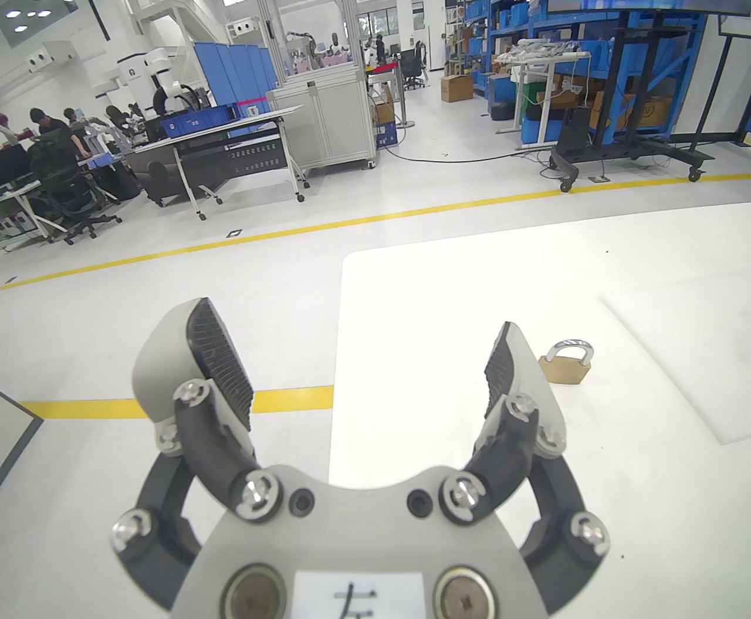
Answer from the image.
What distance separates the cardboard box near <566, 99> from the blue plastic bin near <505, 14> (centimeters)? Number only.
221
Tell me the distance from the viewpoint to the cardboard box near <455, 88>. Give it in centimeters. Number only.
463
